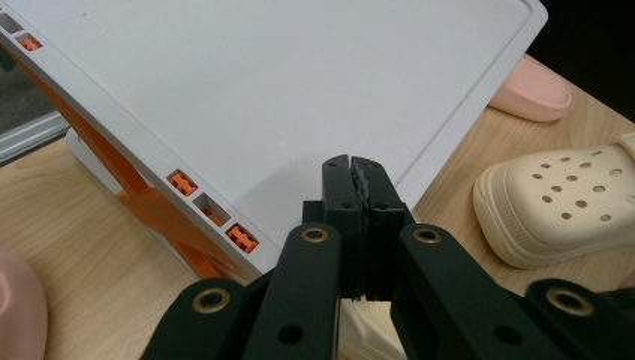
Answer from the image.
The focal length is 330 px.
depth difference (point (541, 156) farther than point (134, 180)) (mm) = 144
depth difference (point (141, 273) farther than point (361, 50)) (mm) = 92
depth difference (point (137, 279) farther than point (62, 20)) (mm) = 113
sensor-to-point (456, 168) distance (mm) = 353
